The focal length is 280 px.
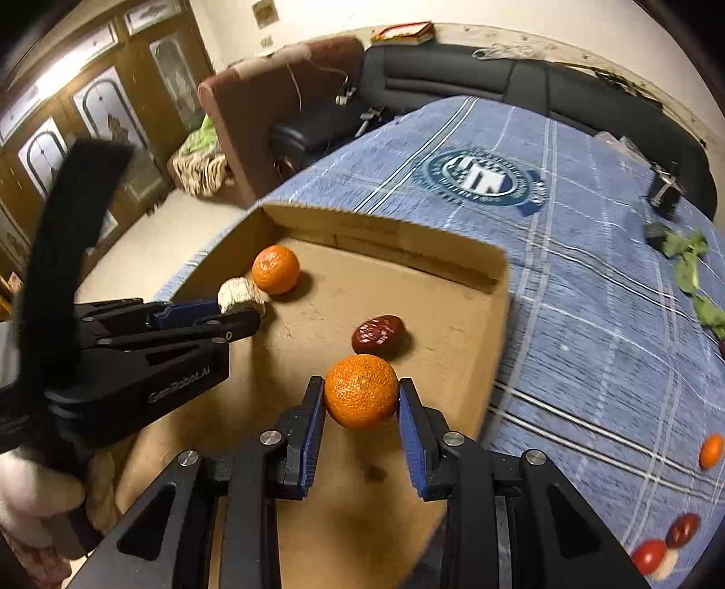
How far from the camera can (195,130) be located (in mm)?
2222

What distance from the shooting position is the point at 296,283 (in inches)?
7.69

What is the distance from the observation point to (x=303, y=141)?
1059 mm

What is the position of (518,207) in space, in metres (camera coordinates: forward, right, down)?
(0.224, 0.156, -0.102)

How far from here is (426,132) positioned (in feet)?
1.068

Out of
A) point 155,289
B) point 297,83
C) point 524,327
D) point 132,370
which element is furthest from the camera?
point 155,289

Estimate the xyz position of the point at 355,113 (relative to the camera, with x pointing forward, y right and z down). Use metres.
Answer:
(1.115, -0.010, -0.975)

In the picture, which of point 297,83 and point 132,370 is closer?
point 132,370

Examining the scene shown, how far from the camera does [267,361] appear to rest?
173 mm

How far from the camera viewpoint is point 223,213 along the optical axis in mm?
1755

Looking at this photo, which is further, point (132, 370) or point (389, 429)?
point (389, 429)

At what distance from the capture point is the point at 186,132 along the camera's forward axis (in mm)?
2156

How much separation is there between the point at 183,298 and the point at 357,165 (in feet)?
0.764

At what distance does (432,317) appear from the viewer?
0.569ft

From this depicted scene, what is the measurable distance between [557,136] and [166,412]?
1.880 feet

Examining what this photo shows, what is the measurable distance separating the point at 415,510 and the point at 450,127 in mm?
448

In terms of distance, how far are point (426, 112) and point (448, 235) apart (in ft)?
1.160
